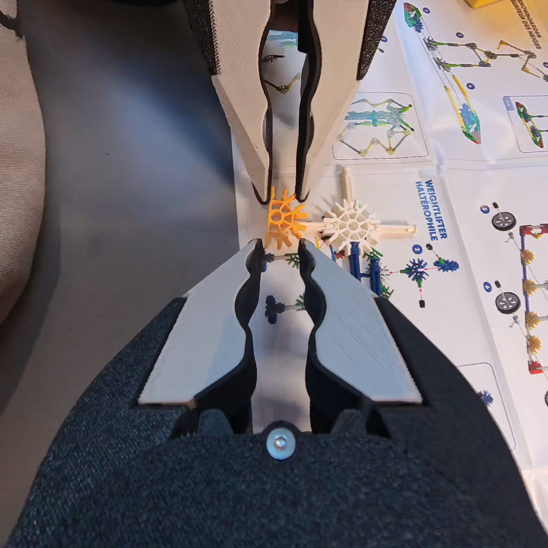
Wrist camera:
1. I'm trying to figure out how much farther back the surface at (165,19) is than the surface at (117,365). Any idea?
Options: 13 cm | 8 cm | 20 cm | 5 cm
13 cm
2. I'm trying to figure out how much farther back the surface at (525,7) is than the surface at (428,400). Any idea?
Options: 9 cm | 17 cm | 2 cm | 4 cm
17 cm
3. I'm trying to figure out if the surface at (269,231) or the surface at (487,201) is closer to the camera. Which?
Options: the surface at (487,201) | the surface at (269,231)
the surface at (269,231)
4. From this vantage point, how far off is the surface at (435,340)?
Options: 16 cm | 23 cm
16 cm
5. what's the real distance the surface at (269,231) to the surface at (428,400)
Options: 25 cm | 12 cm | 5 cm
12 cm
